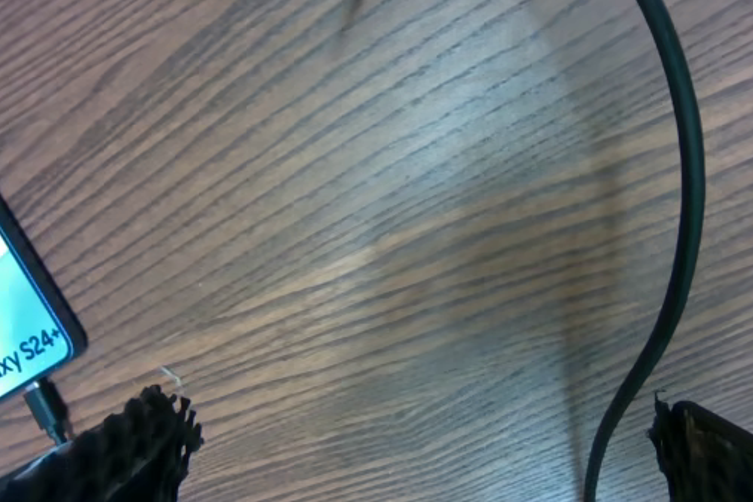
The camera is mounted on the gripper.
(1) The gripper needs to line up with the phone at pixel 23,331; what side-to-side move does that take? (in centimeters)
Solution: Left by 19.6 centimeters.
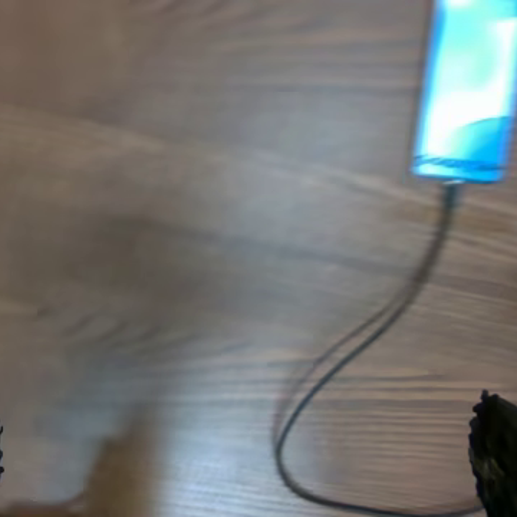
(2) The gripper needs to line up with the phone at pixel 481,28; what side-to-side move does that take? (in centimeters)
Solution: Right by 21.5 centimeters.
